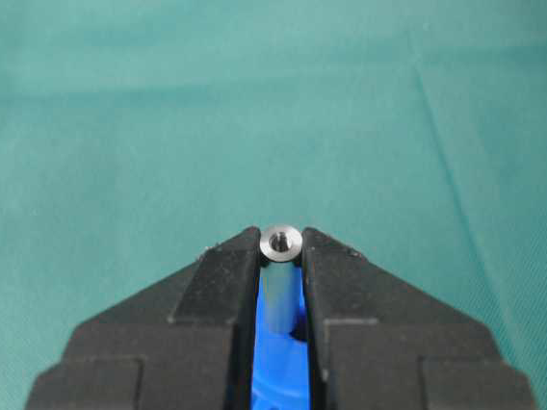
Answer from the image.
please estimate depth for the surface at <16, 45>
[millimeters] Just the number.
=> 352
For this image, is the camera closer to the surface at <213, 124> or not, when compared with the surface at <104, 345>?
=> No.
Order the surface at <451, 67> and the surface at <393, 221> by distance to the camera: which is closest?
=> surface at <393, 221>
What is the distance between the camera and the surface at <348, 72>, in millimeters? Just the number.
=> 335
Estimate the real-world distance between the surface at <348, 72> and the surface at <451, 67>. [millimeters] Just the number.
=> 55
The surface at <213, 124> from the surface at <104, 345>, distance, in millimeters? Just the number.
=> 237
Roughly how far is the surface at <393, 221> from the surface at <16, 45> in the actual scene, in millimeters? Just the number.
=> 230
